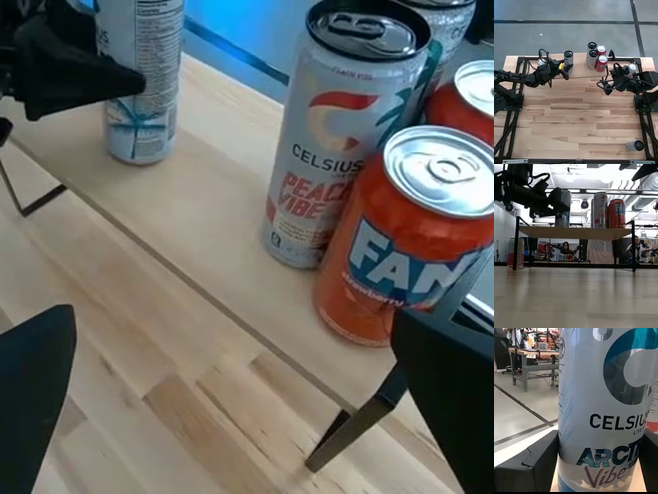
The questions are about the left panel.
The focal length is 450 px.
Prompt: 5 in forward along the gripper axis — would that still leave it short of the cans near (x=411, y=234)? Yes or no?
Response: No

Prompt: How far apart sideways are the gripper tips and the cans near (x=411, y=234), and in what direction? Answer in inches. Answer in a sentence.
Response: It comes to 3.0 in to the right.

